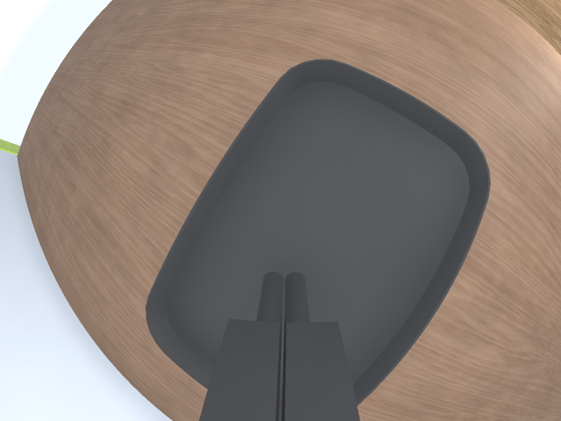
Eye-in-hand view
### Does the spot at (x=401, y=3) lie on the left-hand or right-hand side of the gripper?
right

### what's the forward distance to the tray at (x=328, y=217) from the fingertips along the approach axis
Give it in mm. Digits only.
25

### remaining fingertip advance to the spot at (x=202, y=292)? Give it in mm. Digits only.
14

### How far must the fingertips go to be at the spot at (x=361, y=37)? Give it in mm. Digits only.
235

### Tell me whether the jaws would still fall short of the spot at (x=401, y=3) once pushed 90 mm along their axis. (yes/no)
yes

### Gripper aimed at the spot at (x=202, y=292), within 30 mm? (yes/no)
no

### what correction lines the end effector up with the tray at (x=328, y=217)? horizontal and vertical
Give it in mm. Digits only. Use signs: + is right and up.
30, 35

